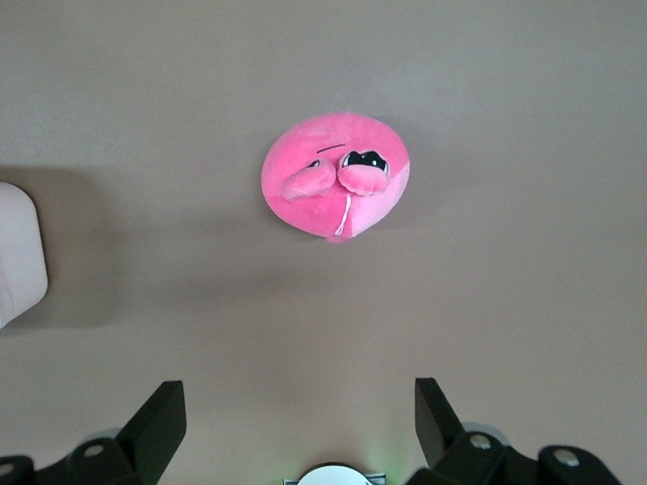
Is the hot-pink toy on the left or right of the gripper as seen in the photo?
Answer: right
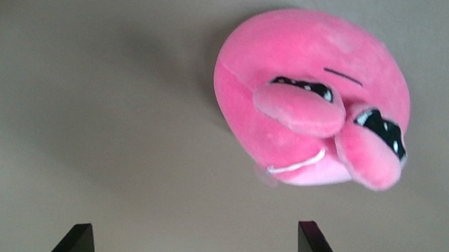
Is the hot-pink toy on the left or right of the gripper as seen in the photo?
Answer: right
